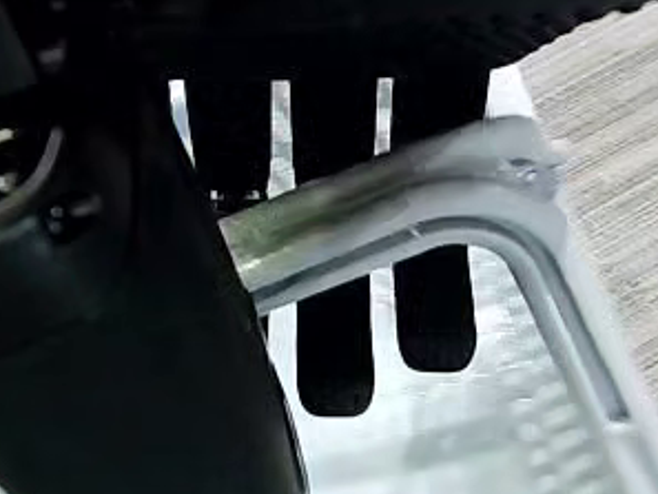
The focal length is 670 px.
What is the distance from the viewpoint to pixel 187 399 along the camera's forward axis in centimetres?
6.9

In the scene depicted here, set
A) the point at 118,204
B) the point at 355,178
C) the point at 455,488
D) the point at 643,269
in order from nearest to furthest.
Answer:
the point at 118,204 < the point at 355,178 < the point at 455,488 < the point at 643,269

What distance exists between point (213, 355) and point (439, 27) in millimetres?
39

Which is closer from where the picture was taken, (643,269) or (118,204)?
(118,204)

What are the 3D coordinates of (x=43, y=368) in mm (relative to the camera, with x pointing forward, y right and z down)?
(60, -27, 11)

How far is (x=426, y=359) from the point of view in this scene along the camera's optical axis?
0.125 m

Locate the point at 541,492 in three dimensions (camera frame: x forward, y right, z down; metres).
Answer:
(0.388, 0.122, 0.143)

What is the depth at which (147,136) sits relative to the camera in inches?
2.43

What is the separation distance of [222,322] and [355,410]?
0.217 ft

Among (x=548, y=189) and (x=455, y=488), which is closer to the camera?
(x=548, y=189)

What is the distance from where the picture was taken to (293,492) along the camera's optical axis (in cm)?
9.0

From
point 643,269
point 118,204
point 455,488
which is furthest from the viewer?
point 643,269

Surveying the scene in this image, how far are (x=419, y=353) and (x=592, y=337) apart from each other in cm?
3.0

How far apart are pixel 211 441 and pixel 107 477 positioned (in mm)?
12

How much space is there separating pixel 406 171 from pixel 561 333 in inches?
1.71

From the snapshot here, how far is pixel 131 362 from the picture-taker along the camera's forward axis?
0.063 m

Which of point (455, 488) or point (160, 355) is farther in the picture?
point (455, 488)

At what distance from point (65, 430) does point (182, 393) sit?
12 millimetres

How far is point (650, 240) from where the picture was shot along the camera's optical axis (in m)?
0.906

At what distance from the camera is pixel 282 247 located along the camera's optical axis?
0.091m

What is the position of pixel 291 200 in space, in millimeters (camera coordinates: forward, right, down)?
(95, -6, -7)

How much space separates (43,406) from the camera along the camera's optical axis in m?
0.062

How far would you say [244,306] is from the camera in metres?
0.073
